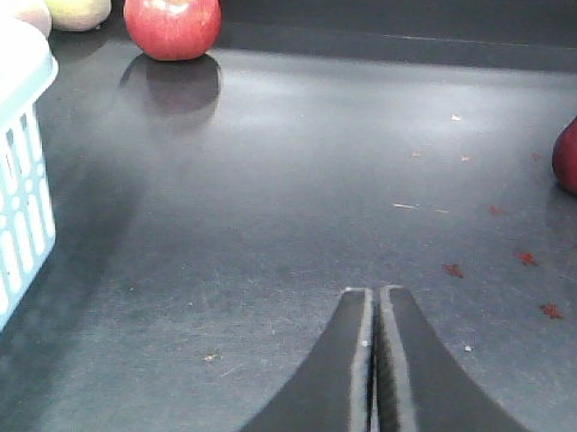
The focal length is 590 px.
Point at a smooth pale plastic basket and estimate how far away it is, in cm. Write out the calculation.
Pixel: (14, 191)
Edges: (24, 22), (24, 293)
Span in pixels = 293 - 22 = 271 px
Actual span ≈ 17.1 cm
Distance = focal length · actual span / span in pixels = 590 · 17.1 / 271 = 37.2 cm
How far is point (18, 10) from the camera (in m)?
0.611
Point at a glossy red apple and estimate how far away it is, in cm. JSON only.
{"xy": [172, 13], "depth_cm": 63.2}
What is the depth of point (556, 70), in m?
0.780
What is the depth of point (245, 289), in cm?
42.1
